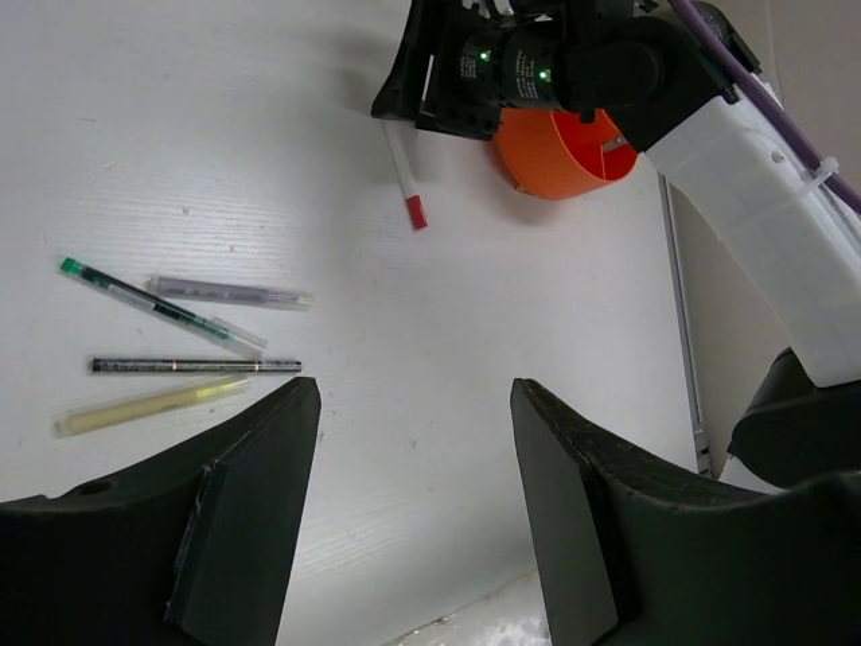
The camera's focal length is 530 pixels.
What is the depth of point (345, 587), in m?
0.425
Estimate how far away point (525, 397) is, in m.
0.126
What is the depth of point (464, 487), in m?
0.504
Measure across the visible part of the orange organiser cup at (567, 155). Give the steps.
Real size ≈ 14.5 cm
Endpoints: (500, 154), (635, 156)
Size in pixels = sqrt((635 - 500)^2 + (156 - 154)^2) = 135 px
